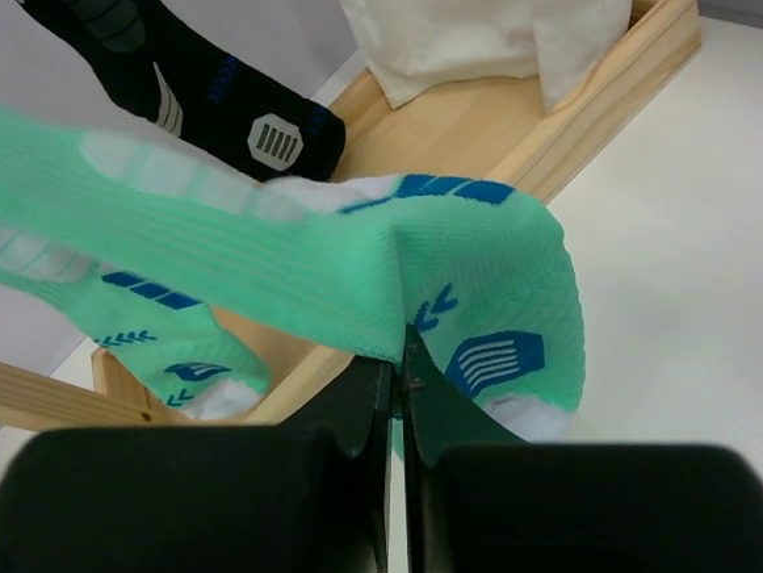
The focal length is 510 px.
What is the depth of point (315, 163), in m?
0.49
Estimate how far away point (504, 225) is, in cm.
14.4
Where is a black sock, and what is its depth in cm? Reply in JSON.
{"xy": [154, 65], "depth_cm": 39.2}
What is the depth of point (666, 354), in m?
0.29
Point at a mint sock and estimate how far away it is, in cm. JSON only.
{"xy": [457, 258], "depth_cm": 13.9}
